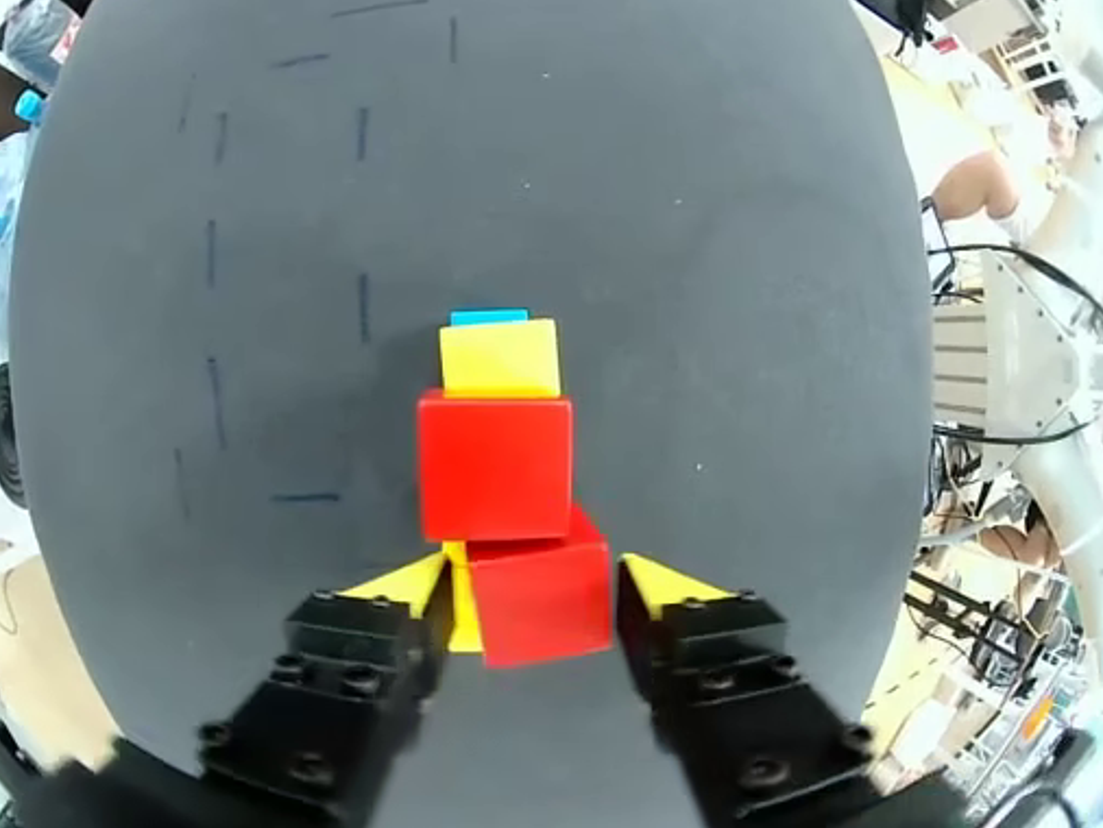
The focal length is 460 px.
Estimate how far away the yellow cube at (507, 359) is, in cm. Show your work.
True span ≈ 3.0 cm
Edge pixels: (443, 365), (556, 356)
Span in the image = √((556 − 443)² + (365 − 356)²) = 113 px
Depth = focal length × true span / span in the image = 460 × 3.0 / 113 = 12.2 cm
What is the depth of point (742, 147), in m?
0.22
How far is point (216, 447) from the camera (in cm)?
19.0
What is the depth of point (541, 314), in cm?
20.8
